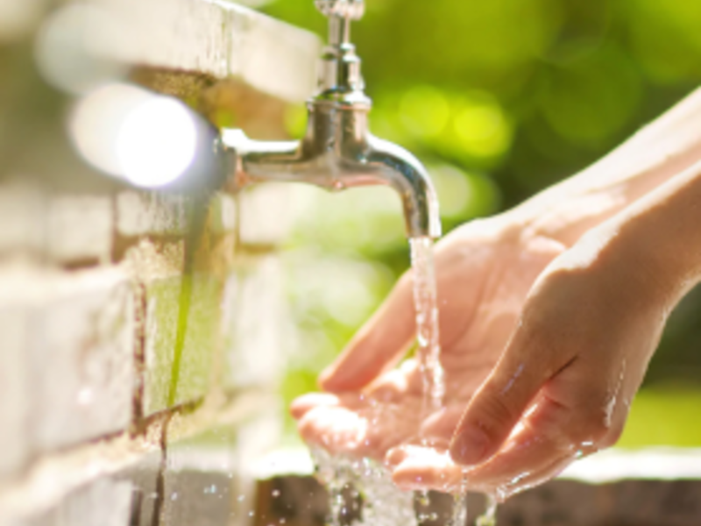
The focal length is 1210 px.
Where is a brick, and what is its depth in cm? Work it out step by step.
Position in the image: (81, 357)
Opposite edges: (69, 444), (92, 271)
Apparent size = √((92 - 69)² + (444 - 271)²) = 175 px
Real size ≈ 6.8 cm
Depth = focal length · real size / apparent size = 1210 · 6.8 / 175 = 47.0 cm
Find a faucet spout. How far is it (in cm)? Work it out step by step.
Position in the image: (339, 164)
Opposite edges: (222, 132), (434, 190)
Apparent size = √((434 - 222)² + (190 - 132)²) = 220 px
Real size ≈ 10.3 cm
Depth = focal length · real size / apparent size = 1210 · 10.3 / 220 = 56.6 cm
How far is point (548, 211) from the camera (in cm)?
68.8
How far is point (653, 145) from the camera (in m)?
0.686
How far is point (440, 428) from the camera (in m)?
0.582
